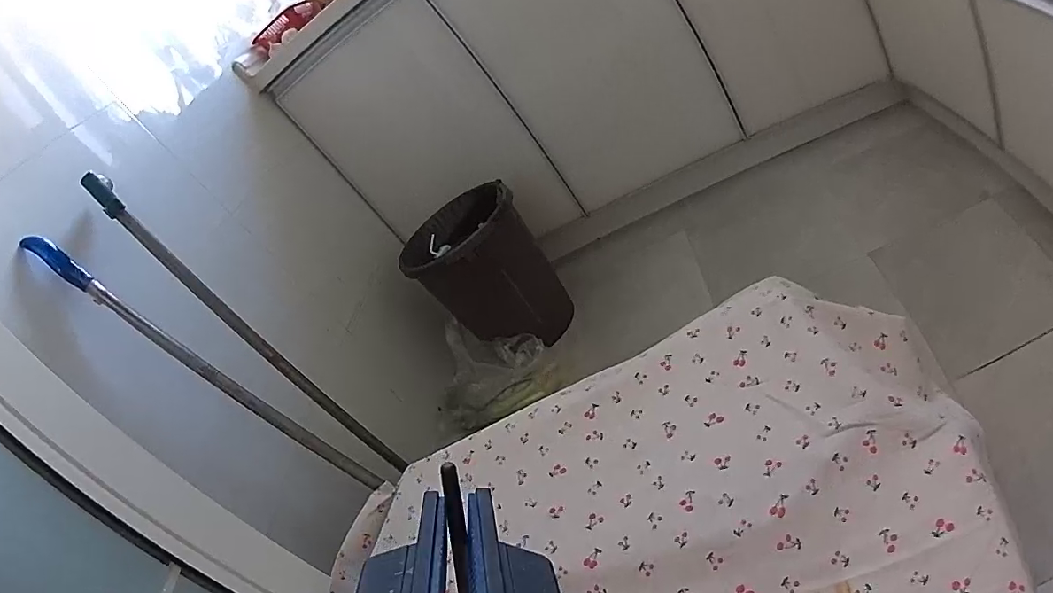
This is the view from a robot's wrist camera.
the dark bin est. width (cm) = 21.3
distance camera to the dark bin (cm) = 98.8
